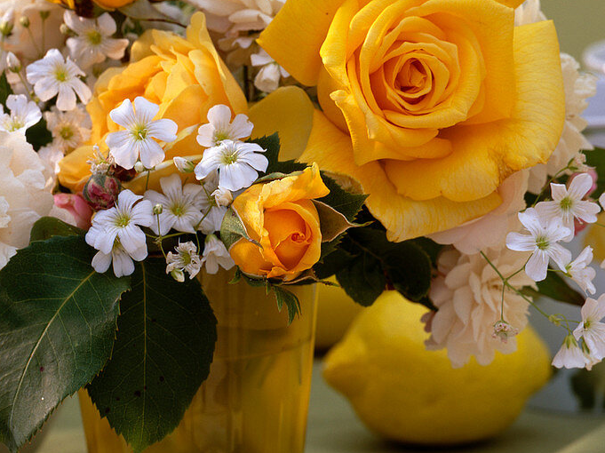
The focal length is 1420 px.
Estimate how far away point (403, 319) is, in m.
0.61
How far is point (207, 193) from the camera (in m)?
0.41
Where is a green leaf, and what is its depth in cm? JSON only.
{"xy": [43, 336], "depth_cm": 40.8}
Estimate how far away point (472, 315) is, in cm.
45.7
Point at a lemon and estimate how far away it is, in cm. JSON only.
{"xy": [428, 379], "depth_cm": 60.2}
